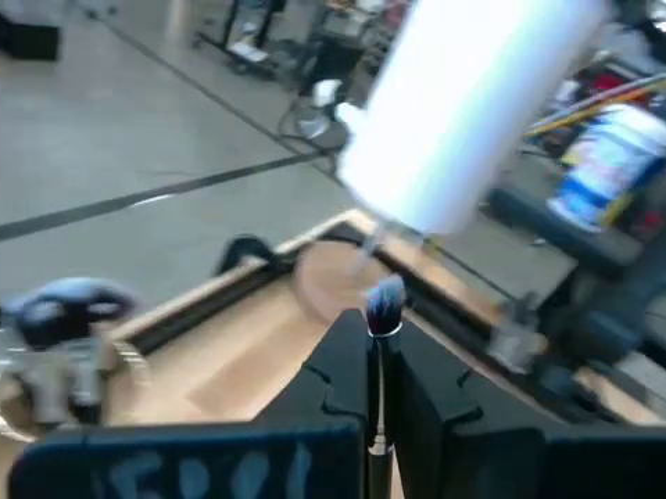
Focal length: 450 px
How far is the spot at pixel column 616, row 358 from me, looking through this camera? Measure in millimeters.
532 mm
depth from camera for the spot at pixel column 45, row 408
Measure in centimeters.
25.8 cm
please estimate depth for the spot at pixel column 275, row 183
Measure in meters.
2.604 m
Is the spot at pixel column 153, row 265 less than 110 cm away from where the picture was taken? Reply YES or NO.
NO
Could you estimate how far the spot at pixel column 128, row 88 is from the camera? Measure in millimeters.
2782 mm
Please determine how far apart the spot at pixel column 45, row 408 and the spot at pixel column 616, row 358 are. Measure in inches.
22.8 in
